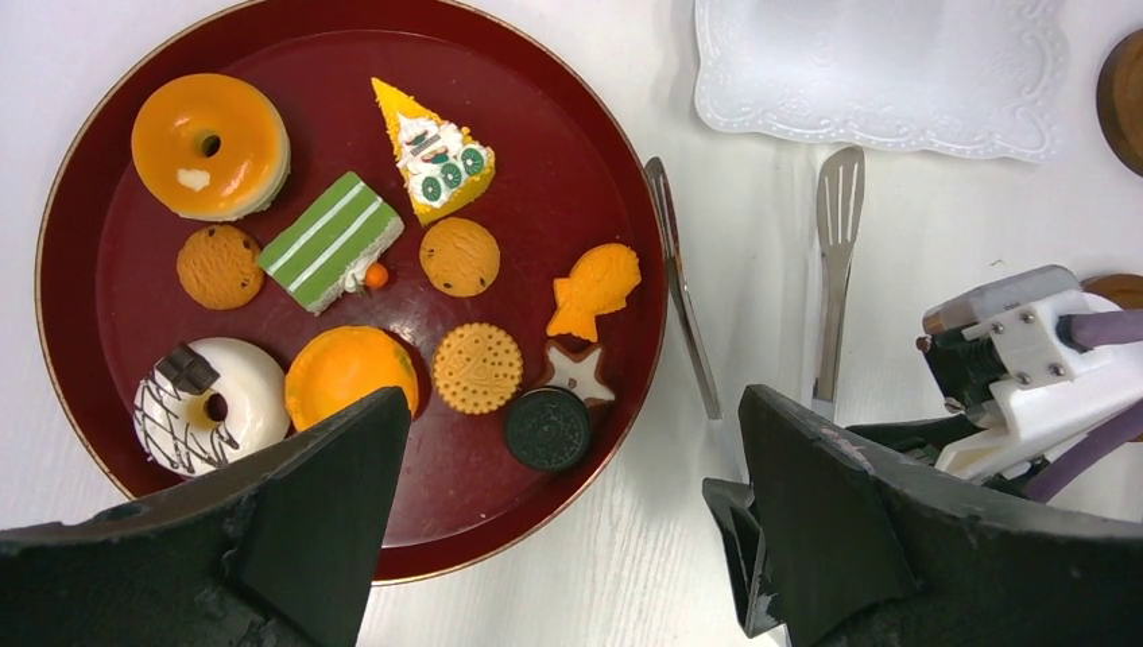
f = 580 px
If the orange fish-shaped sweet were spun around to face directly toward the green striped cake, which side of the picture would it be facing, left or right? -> left
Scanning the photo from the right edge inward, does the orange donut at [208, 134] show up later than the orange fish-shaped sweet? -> yes
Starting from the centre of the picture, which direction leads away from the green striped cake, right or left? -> right
